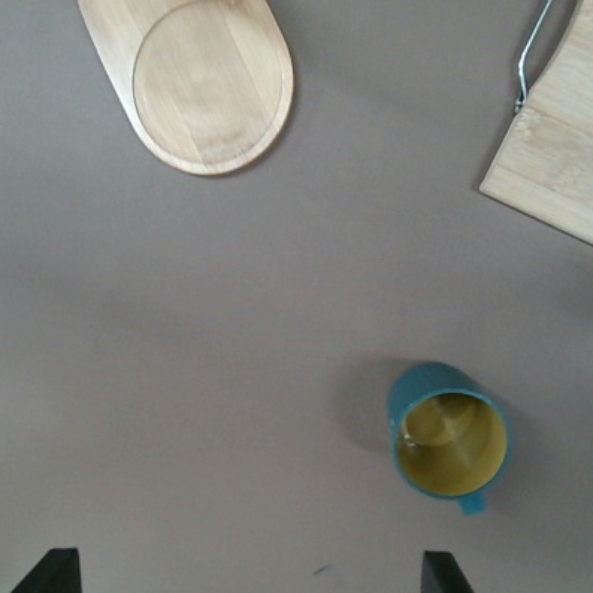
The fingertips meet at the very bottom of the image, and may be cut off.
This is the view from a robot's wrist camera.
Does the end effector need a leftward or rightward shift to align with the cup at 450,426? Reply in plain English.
The side of the gripper that the cup at 450,426 is on is the right.
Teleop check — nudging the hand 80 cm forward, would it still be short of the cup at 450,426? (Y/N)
N
